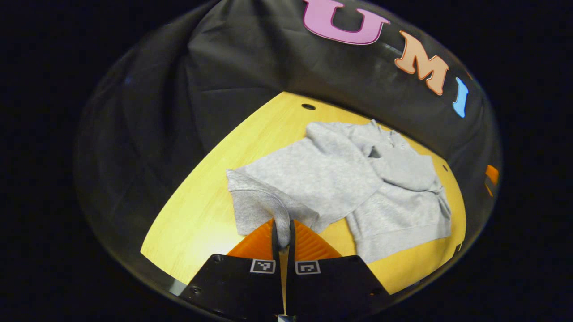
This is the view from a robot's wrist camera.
Query: Please report the distance between the lens and the table at <197, 223>. [cm] No need to be exact.
Result: 15
Query: Is the camera more than 40 cm away from the garment at <358, 179>? (yes/no)
Result: No
Query: What's the additional depth of the spot at <243, 118> compared with the cuff at <258, 208> in cm? No need to be exact.
Result: 43
Query: What's the as-the-crow-flies distance from the garment at <358, 179> to the table at <197, 223> in cm? No need to be exact.
Result: 27
Query: How far apart are the cuff at <258, 208> and the spot at <401, 128> in real space, point to point in cm? No need to be exact.
Result: 69
Query: Is it the spot at <288, 205> or the spot at <316, 172> that's farther from the camera?
Result: spot at <316, 172>
